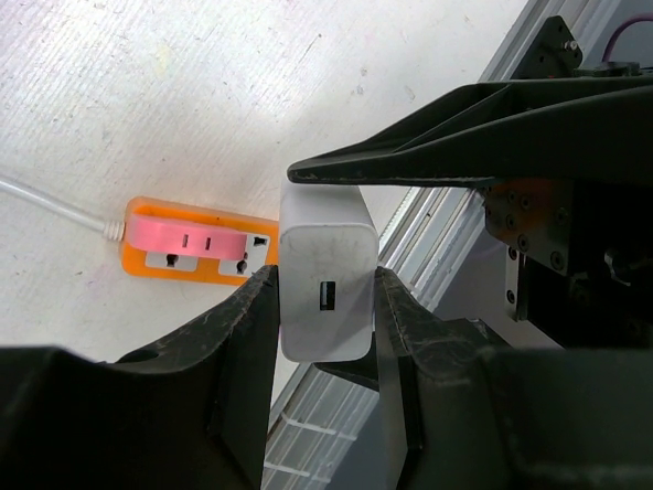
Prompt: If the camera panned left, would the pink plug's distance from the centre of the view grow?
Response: No

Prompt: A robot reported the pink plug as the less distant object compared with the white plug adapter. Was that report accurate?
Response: No

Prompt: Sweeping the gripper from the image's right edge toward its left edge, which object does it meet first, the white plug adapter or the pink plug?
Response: The white plug adapter

